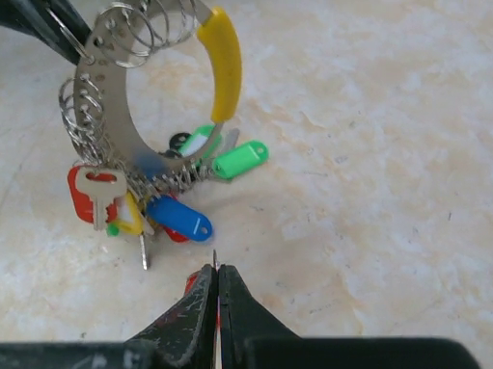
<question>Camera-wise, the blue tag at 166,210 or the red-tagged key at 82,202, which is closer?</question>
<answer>red-tagged key</answer>
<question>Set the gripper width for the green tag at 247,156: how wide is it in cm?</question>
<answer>1.9</answer>
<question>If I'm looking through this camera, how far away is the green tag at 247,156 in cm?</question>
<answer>29.5</answer>
